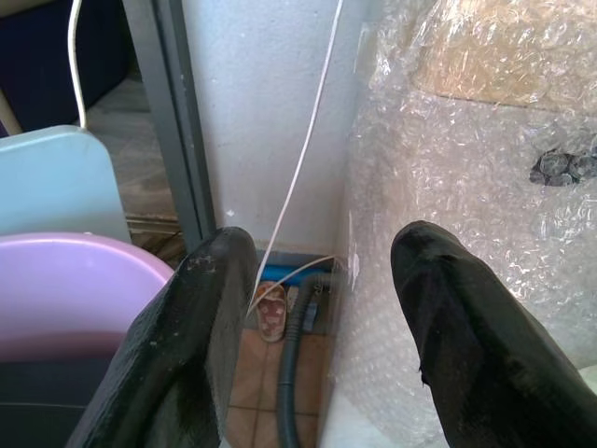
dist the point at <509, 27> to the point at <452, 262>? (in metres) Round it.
~0.12 metres
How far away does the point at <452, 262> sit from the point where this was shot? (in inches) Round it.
~3 inches
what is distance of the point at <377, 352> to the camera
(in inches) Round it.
~11 inches
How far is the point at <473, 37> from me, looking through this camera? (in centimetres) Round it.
~15 centimetres
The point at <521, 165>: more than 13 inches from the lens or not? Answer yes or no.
No
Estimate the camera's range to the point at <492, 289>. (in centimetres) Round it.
~7 centimetres
